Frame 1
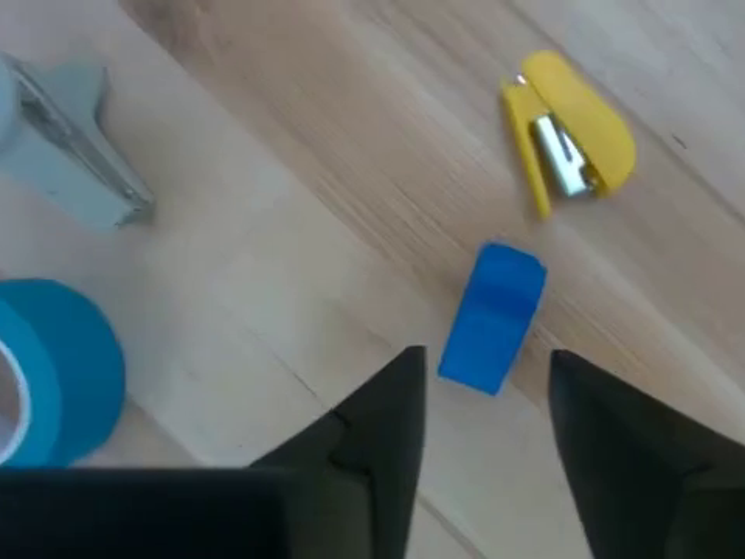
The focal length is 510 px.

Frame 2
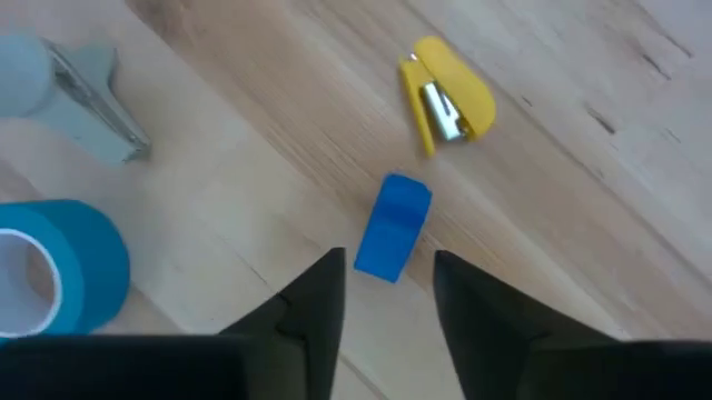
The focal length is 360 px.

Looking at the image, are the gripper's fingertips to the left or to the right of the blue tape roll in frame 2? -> right
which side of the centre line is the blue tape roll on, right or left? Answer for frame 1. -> left
